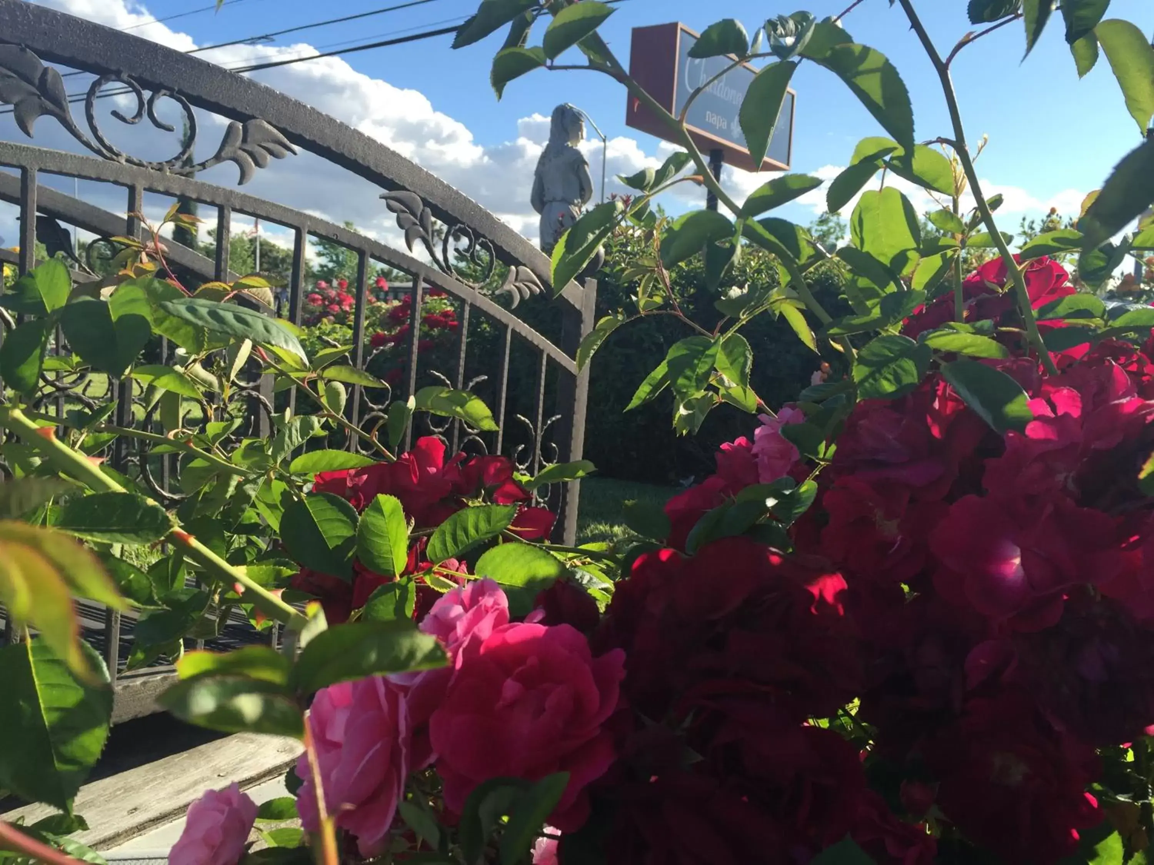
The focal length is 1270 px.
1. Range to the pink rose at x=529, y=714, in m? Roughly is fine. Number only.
0.51
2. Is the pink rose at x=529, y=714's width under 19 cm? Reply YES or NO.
YES.
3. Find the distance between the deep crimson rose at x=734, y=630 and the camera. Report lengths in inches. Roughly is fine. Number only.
21
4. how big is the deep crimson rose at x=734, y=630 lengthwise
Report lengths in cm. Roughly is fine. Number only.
10
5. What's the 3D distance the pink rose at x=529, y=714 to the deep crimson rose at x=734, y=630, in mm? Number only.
92
